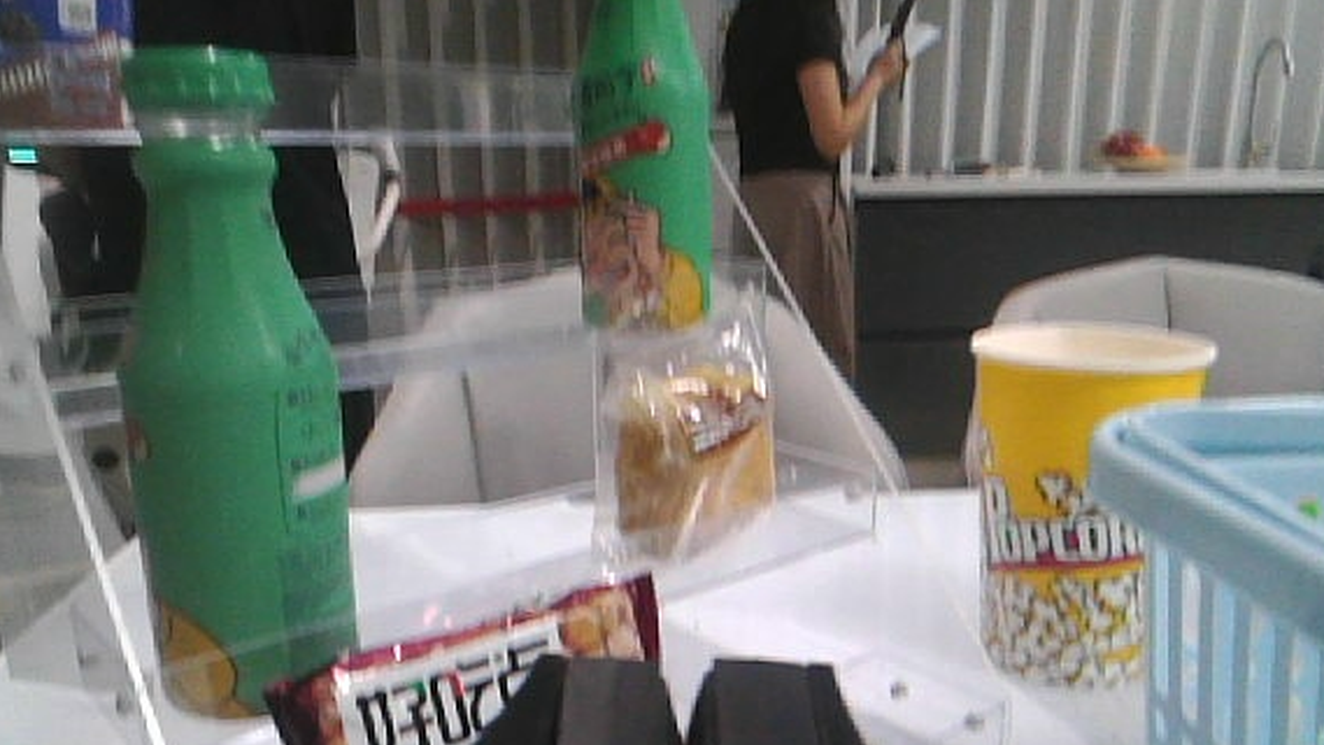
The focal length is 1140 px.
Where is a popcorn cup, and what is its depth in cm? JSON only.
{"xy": [1064, 601], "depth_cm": 59.9}
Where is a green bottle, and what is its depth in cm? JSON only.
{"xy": [226, 371], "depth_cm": 34.5}
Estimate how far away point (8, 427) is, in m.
0.406
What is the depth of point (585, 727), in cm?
10.1
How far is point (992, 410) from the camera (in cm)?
59.8
